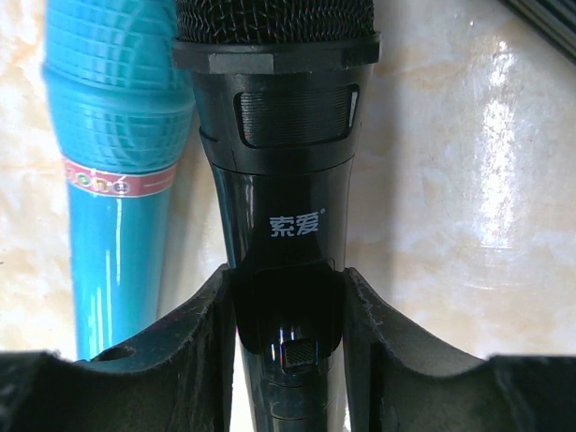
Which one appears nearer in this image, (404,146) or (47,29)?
(47,29)

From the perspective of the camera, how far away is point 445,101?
0.431 ft

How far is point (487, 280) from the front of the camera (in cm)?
15.1

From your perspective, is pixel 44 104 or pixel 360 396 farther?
pixel 44 104

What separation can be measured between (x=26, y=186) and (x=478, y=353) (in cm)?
21.2

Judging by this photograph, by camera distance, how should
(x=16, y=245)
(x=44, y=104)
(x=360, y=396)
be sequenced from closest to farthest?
(x=360, y=396)
(x=44, y=104)
(x=16, y=245)

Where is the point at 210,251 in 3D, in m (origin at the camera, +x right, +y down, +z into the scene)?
(-0.034, 0.015, 0.178)

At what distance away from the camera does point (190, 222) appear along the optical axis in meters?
0.17

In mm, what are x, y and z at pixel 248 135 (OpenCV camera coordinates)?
(-9, -18, 90)

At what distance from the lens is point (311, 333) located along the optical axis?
0.12 meters

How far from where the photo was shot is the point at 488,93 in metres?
0.13

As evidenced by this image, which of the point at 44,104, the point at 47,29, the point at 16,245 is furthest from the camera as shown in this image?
the point at 16,245

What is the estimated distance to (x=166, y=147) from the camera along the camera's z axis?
0.13 metres

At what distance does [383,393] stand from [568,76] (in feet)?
0.37

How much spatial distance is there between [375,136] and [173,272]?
0.357 ft

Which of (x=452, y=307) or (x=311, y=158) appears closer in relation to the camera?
(x=311, y=158)

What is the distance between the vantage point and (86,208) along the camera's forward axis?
0.14 metres

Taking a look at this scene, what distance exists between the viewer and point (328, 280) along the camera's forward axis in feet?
0.38

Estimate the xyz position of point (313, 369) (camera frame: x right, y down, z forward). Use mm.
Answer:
(8, 49, 128)

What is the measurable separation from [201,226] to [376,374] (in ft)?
0.38

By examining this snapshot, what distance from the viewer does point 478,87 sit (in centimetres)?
12.7

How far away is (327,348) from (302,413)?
0.090 feet
